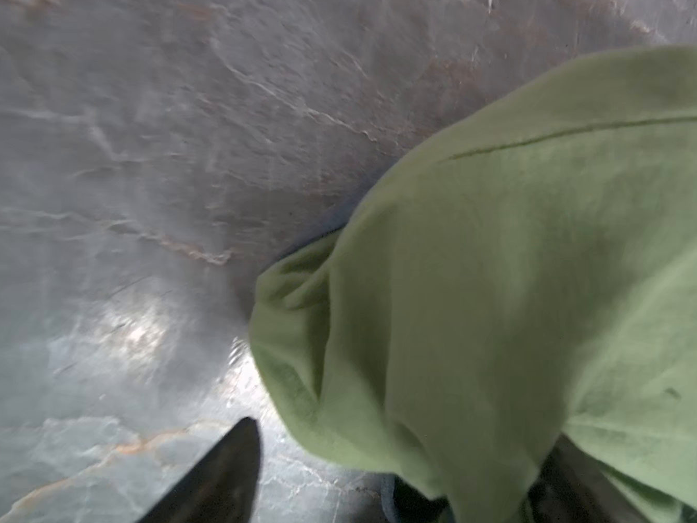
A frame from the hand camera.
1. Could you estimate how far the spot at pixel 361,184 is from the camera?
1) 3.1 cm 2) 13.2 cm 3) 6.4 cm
2
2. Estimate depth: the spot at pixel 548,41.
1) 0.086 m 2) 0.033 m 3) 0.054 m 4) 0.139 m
4
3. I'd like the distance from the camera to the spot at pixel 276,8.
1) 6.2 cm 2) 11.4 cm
2
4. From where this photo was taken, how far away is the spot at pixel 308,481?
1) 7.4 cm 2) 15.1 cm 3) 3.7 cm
2
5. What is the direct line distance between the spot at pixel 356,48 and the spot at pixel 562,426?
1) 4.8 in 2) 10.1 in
1
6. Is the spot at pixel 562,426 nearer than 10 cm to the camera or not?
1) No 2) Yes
2
